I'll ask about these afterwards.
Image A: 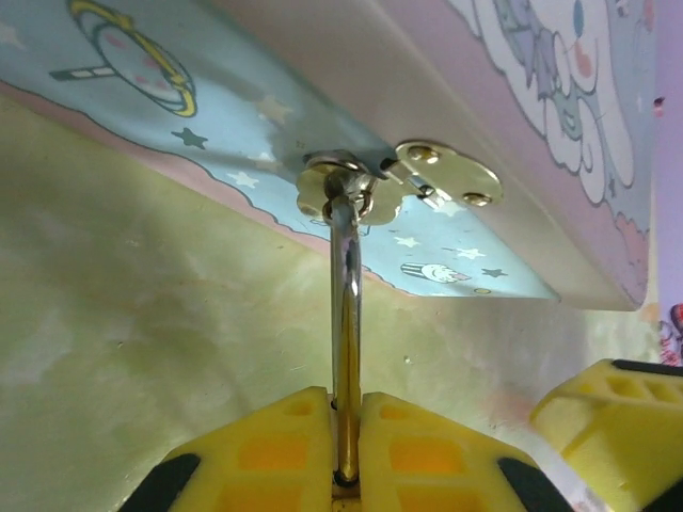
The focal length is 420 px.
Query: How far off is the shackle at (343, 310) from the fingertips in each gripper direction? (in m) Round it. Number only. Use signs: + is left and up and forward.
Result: (0.00, 0.03, -0.01)
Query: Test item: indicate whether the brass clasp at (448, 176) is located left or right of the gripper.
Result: right
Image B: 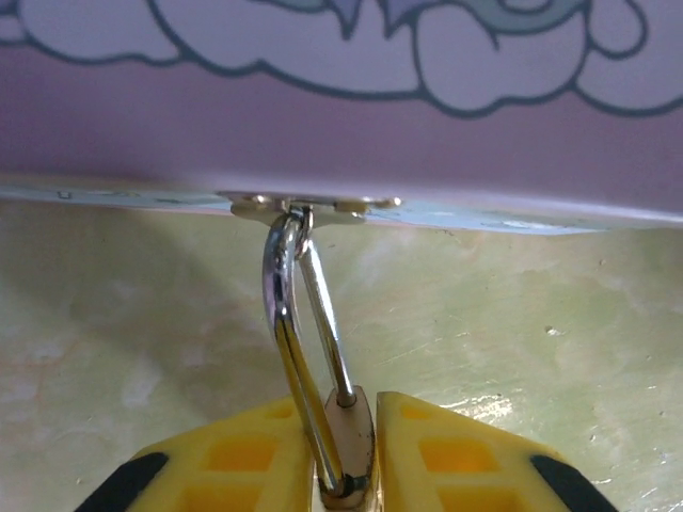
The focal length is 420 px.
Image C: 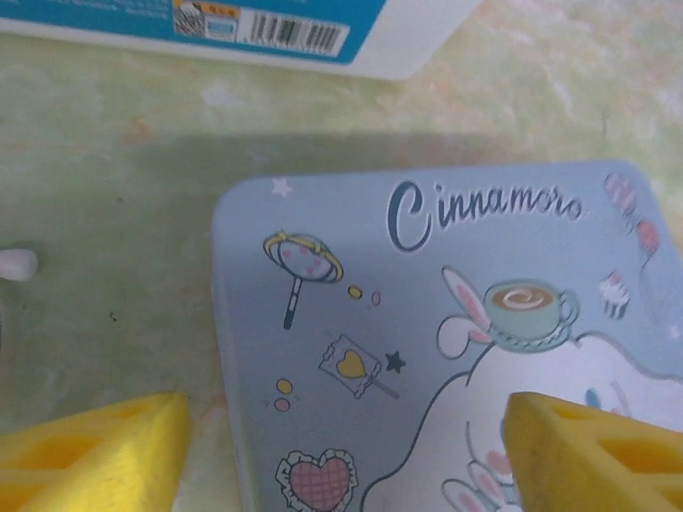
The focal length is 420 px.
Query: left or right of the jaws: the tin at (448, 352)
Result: right
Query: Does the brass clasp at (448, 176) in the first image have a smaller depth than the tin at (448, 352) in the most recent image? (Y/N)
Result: Y
